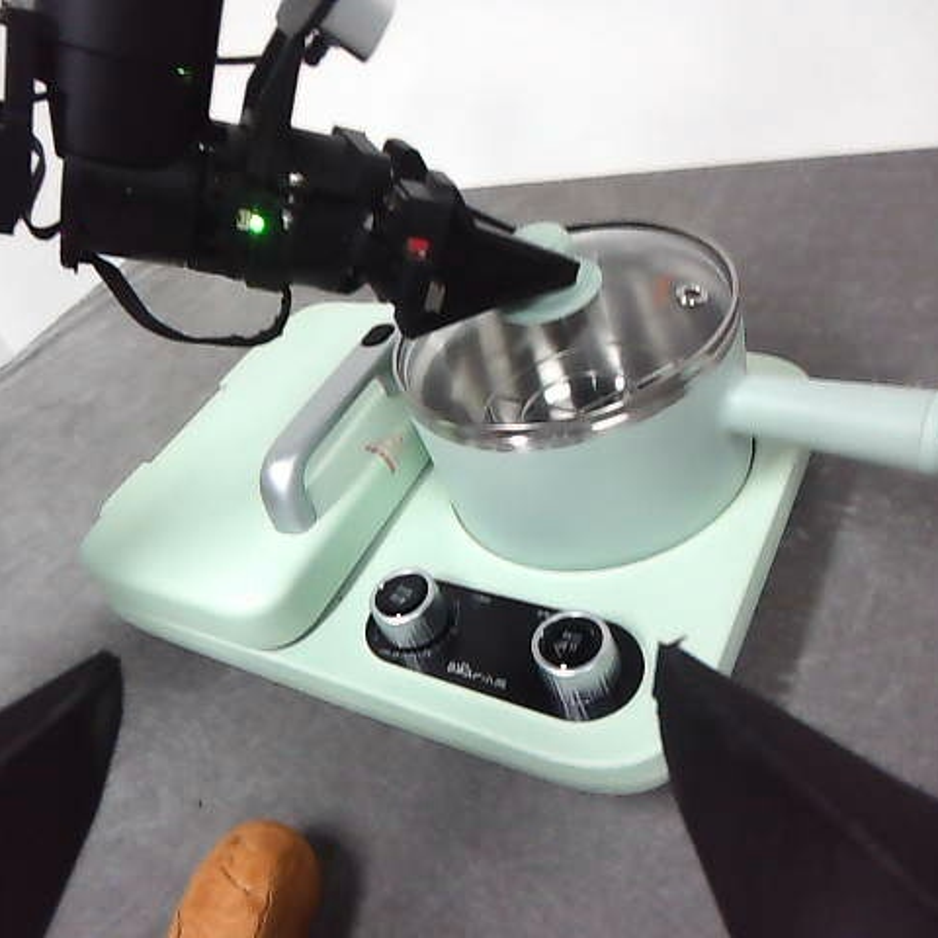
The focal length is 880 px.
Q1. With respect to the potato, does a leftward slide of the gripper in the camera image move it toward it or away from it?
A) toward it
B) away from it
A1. A

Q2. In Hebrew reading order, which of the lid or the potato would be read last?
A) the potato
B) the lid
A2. A

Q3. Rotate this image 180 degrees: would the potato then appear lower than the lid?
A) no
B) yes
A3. A

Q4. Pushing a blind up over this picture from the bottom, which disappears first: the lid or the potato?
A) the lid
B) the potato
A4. B

